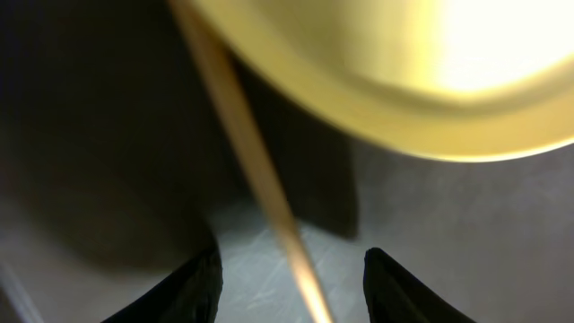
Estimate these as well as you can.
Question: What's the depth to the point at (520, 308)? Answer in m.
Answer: 0.142 meters.

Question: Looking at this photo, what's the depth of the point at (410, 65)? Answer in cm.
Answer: Depth: 9.2 centimeters.

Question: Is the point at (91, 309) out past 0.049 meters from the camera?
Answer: Yes.

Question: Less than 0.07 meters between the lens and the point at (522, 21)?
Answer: No.

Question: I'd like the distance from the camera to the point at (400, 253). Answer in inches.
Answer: It's 4.6 inches away.

